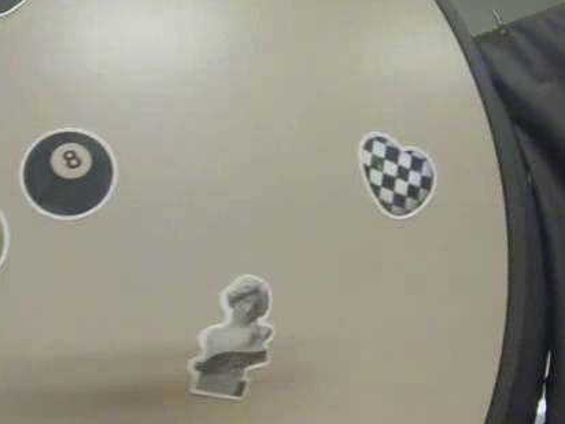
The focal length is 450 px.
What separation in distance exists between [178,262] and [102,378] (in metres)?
0.068

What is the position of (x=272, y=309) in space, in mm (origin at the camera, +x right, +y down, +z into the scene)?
(-3, 50, 200)

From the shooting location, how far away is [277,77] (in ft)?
0.710

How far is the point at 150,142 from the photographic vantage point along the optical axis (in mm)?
189

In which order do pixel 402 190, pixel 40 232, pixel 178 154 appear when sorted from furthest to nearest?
pixel 402 190 > pixel 178 154 > pixel 40 232

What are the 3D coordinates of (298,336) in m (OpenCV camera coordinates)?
(0.011, 0.064, 0.203)

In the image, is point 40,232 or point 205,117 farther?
point 205,117

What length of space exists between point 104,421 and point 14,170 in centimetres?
14.0

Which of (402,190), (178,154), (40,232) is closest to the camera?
(40,232)

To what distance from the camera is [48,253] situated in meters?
0.166

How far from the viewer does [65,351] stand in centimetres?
16.4

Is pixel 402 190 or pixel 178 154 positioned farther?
pixel 402 190

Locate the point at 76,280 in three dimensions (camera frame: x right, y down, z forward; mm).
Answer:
(-88, 33, 169)

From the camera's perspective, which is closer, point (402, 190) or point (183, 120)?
point (183, 120)

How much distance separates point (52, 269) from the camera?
0.166 meters

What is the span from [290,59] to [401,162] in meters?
0.081

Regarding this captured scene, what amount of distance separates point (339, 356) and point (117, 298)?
0.377ft

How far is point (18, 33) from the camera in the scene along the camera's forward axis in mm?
175

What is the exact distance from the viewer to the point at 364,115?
0.230 metres

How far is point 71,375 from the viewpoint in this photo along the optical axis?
16.4cm

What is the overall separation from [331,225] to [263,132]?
0.190 ft

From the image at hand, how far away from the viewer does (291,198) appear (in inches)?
8.22

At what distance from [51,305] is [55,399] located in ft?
0.169
